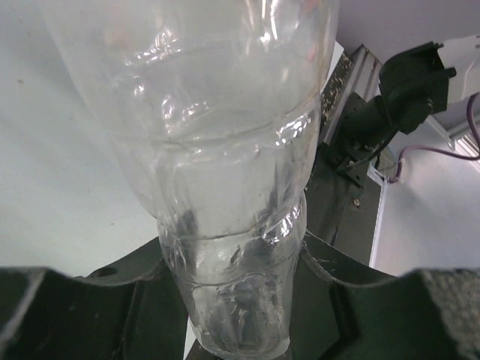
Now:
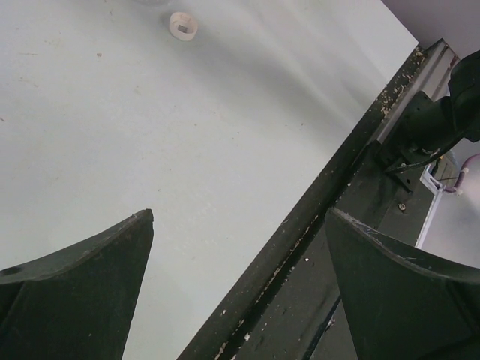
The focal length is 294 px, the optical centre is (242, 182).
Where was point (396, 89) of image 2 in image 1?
[332, 92]
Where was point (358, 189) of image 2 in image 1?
[315, 192]
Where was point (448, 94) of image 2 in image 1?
[378, 93]
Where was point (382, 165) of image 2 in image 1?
[332, 165]
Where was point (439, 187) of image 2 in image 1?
[383, 179]
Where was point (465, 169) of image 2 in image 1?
[402, 160]
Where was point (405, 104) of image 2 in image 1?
[342, 106]
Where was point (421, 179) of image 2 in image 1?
[368, 174]
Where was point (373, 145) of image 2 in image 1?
[321, 147]
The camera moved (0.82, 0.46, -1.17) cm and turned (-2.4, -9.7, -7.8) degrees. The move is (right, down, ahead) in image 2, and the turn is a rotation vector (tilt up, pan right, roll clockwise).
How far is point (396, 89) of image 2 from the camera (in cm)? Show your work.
In image 1: (332, 92)
Lens distortion: small
With the camera's turn undone = (332, 92) rotated by (2.4, 9.7, 7.8) degrees = (405, 89)
Parallax in x = 405 - 396 = 9 px, too small to triangulate
Estimated depth: about 49.9 cm
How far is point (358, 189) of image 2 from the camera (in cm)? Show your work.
In image 1: (315, 192)
Lens distortion: small
With the camera's turn undone = (315, 192) rotated by (2.4, 9.7, 7.8) degrees = (369, 194)
Parallax in x = 369 - 358 = 11 px
Pixels from centre = 369 - 242 = 127 px
Depth = (focal length * move right - pixels from centre * move ahead) / parallax = (294 * 0.82 - 127 * (-1.17)) / 11 = (241.08 - (-148.59)) / 11 = 389.67 / 11 = 35.4 cm
